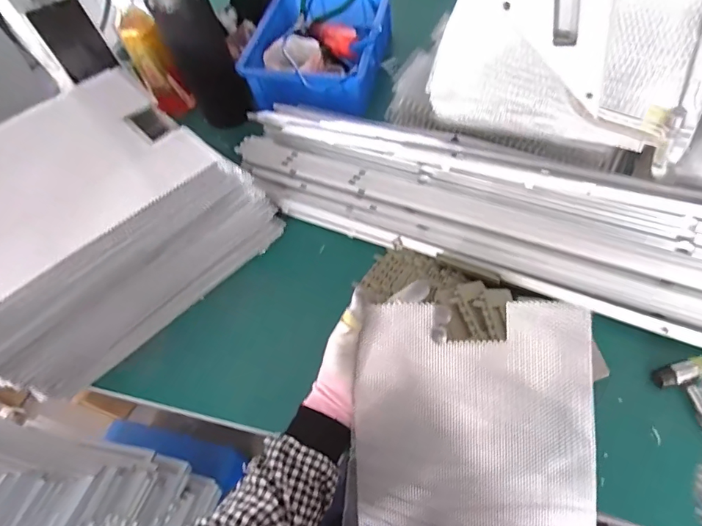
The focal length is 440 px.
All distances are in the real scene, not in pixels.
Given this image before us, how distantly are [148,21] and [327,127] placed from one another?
351mm

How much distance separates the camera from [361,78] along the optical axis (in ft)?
2.477

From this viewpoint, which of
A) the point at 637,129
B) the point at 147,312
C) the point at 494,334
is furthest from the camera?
the point at 147,312

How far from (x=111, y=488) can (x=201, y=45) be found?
66.8cm

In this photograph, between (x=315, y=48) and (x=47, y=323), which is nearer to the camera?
(x=47, y=323)

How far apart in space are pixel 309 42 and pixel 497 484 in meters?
0.726

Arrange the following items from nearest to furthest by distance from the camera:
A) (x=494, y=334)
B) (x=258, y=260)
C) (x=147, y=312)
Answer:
(x=494, y=334), (x=147, y=312), (x=258, y=260)

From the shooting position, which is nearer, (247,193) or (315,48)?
(247,193)

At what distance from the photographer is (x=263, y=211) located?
0.648 m

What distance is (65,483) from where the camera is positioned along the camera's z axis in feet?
1.817

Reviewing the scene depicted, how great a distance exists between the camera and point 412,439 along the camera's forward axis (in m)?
0.462

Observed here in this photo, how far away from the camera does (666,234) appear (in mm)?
499

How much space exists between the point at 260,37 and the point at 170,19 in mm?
165

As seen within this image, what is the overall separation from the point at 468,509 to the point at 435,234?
34.5cm

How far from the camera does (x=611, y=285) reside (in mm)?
521

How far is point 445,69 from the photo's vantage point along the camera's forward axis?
0.507m

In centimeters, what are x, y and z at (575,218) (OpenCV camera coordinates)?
(28.7, -5.5, 53.8)

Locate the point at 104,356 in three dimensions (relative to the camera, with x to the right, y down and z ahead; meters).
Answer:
(-0.295, 0.119, 0.587)

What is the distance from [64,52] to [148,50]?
12.0cm

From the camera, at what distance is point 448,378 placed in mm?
464

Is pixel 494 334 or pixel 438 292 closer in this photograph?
pixel 494 334

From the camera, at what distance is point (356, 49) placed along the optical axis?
79.3cm

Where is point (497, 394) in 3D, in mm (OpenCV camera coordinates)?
(160, 143, 451)
